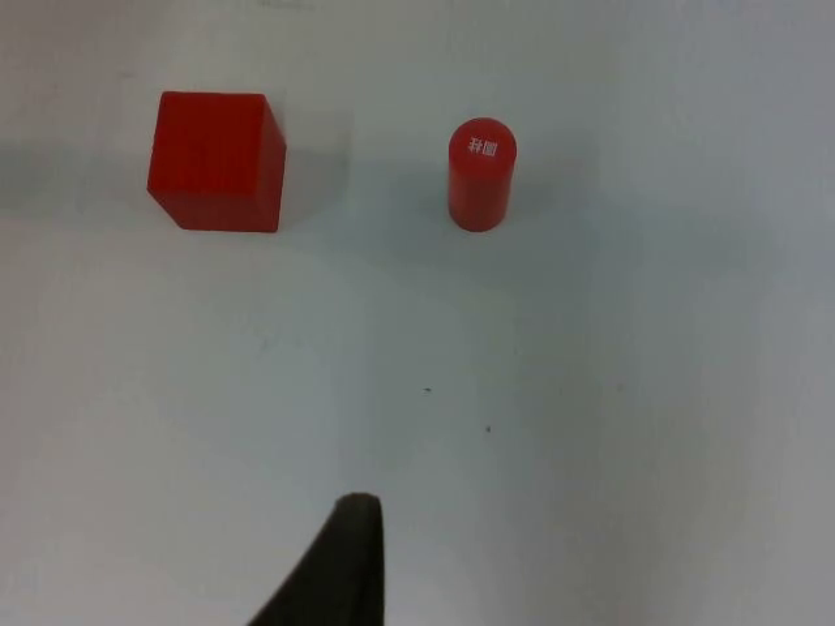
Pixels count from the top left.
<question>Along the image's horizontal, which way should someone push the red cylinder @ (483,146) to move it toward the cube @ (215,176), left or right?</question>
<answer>Left</answer>
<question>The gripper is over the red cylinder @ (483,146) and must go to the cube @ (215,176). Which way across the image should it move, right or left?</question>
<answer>Left</answer>
